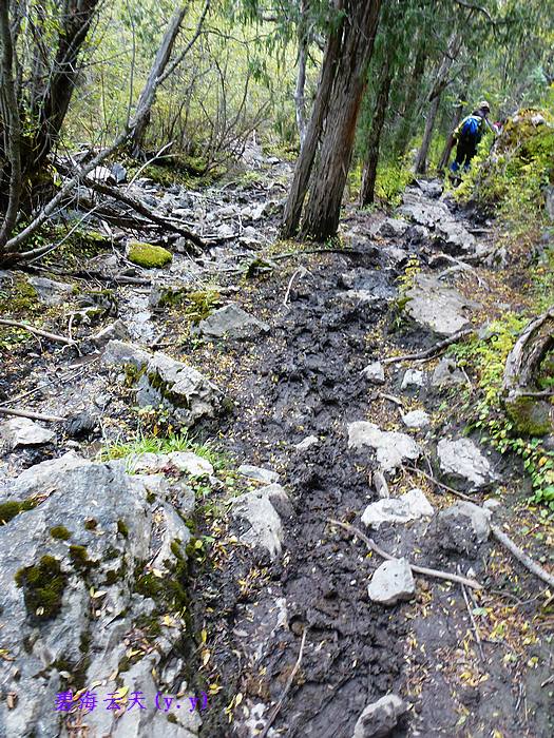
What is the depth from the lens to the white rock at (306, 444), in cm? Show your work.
Edge pixels: (295, 449), (317, 437)
Real size across the line of sight ≈ 20.6 cm
Apparent size = √((317 - 295)² + (449 - 437)²) = 25 px
Focal length ≈ 450 px
Depth = focal length × real size / apparent size = 450 × 20.6 / 25 = 370.8 cm
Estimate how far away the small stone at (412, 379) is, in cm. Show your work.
Edge pixels: (401, 384), (423, 384)
Real size across the line of sight ≈ 22.0 cm
Apparent size = 423 - 401 = 22 px
Depth = focal length × real size / apparent size = 450 × 22.0 / 22 = 450.0 cm
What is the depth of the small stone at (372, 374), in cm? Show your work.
Edge pixels: (377, 361), (377, 384)
Real size across the line of sight ≈ 23.2 cm
Apparent size = 384 - 361 = 23 px
Depth = focal length × real size / apparent size = 450 × 23.2 / 23 = 453.9 cm
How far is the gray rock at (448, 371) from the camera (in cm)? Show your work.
Edge pixels: (430, 378), (466, 378)
Real size across the line of sight ≈ 33.0 cm
Apparent size = 466 - 430 = 36 px
Depth = focal length × real size / apparent size = 450 × 33.0 / 36 = 412.5 cm
